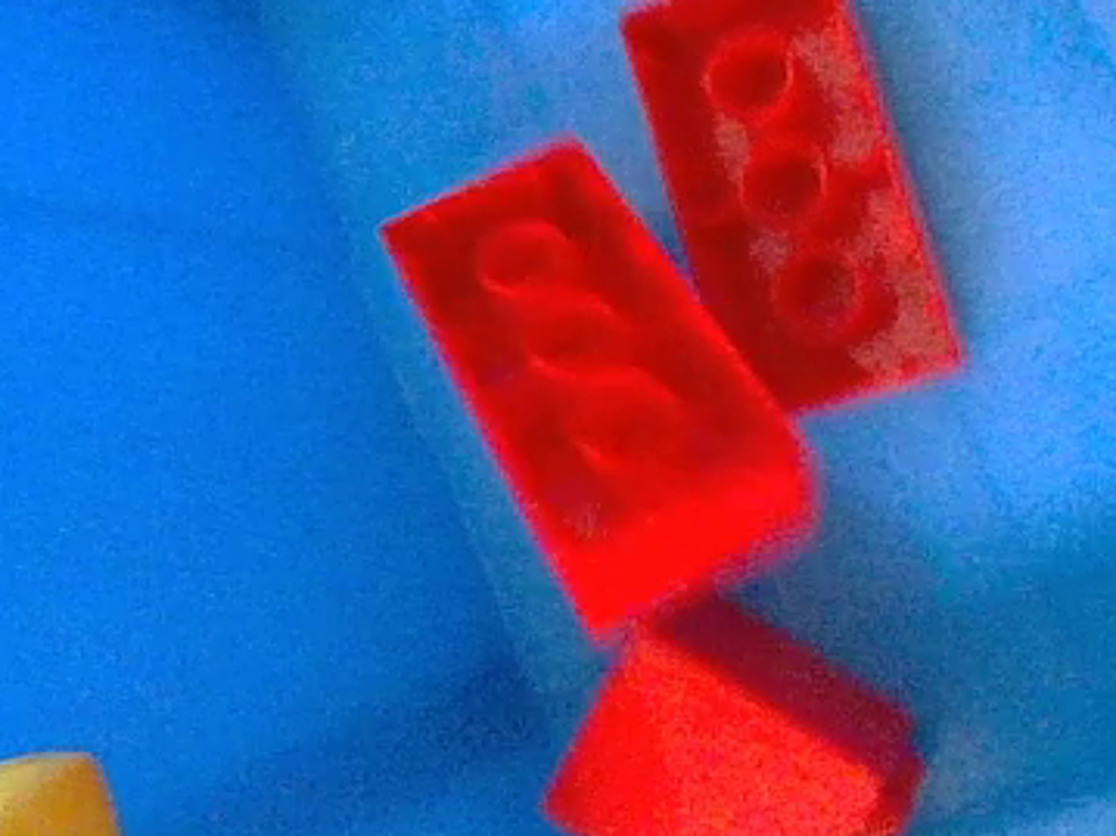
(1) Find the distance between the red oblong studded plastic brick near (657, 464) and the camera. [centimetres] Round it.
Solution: 16 cm.
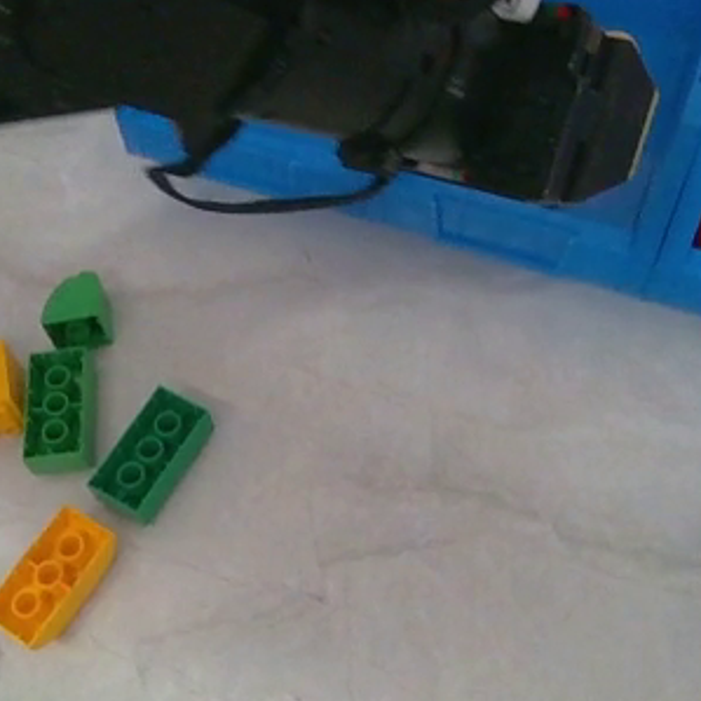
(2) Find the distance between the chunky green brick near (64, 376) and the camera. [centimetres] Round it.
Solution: 49 cm.
